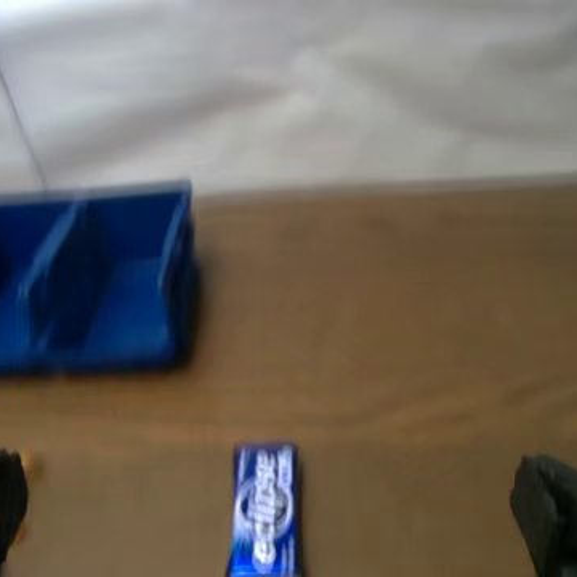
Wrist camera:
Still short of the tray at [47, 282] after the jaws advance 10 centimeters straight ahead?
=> yes
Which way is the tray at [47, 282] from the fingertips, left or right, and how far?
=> left by 0.172 meters
